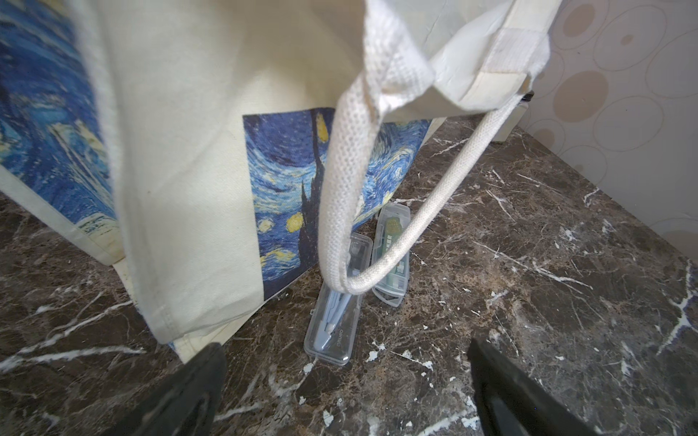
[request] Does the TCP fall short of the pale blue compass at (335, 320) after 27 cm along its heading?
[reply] Nope
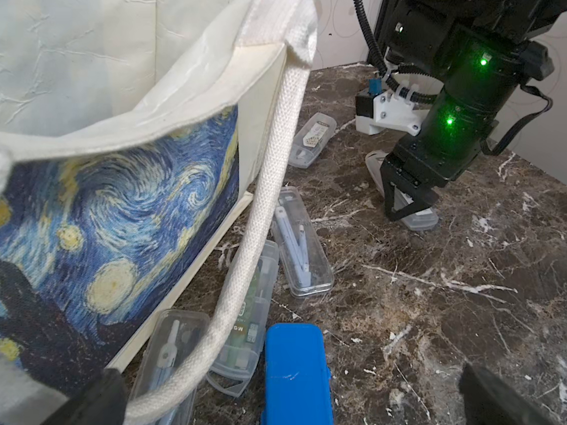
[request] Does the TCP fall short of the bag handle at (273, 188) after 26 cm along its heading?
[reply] Nope
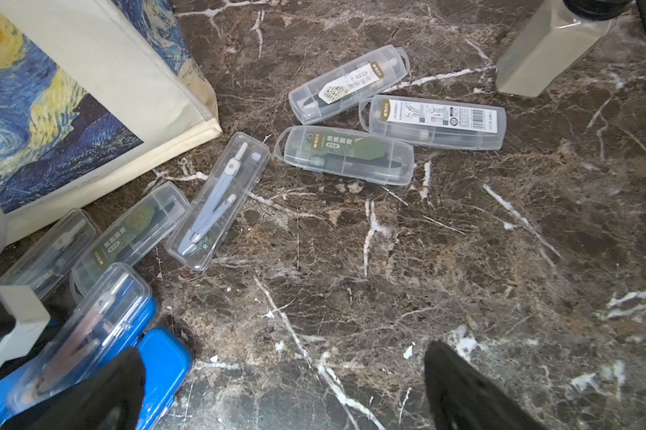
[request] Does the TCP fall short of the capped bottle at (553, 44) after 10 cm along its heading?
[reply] Yep
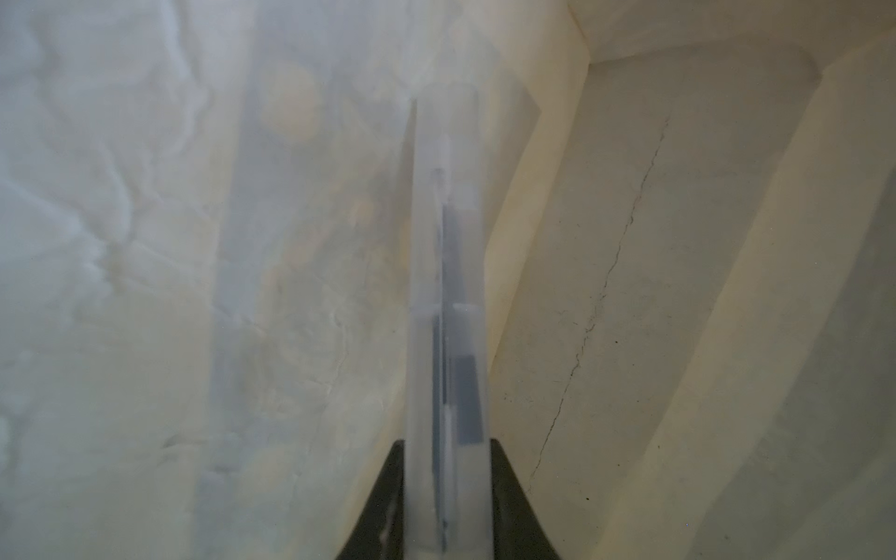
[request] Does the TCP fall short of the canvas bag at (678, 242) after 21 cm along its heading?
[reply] Nope
